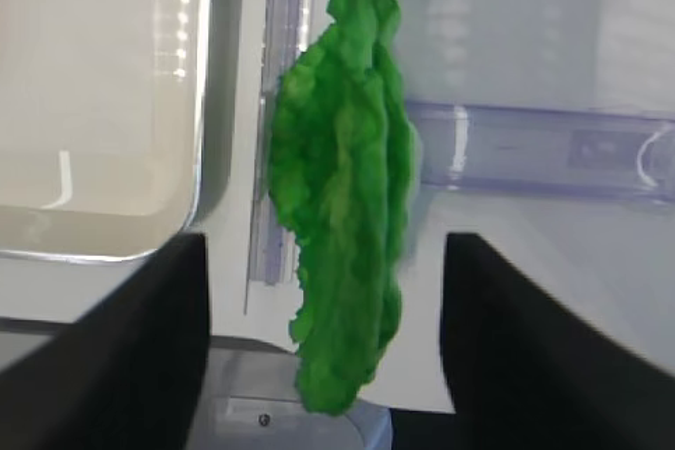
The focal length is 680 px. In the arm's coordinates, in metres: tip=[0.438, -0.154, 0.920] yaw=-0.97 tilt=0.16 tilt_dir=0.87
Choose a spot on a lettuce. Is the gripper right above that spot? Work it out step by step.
Lettuce: pixel (344, 203)
Going straight down, the gripper lands at: (331, 196)
Offset right in the image ~ 0.002 m
Offset up in the image ~ -0.002 m
Image right, in the arm's axes = (cos(yaw), sin(yaw)) = (cos(-0.97), sin(-0.97)) = (0.565, -0.825)
Image up, in the arm's axes = (-sin(yaw), cos(yaw)) = (0.825, 0.565)
Move = offset right * image right + offset up * image up = 0.002 * (0.565, -0.825) + (-0.002) * (0.825, 0.565) = (-0.001, -0.003) m
Target = tip + move = (0.438, -0.154) + (-0.001, -0.003) = (0.437, -0.157) m
Distance to move = sqrt((-0.001)**2 + (-0.003)**2) = 0.003 m
Lined up (within 0.02 m)? 0.003 < 0.02, so yes
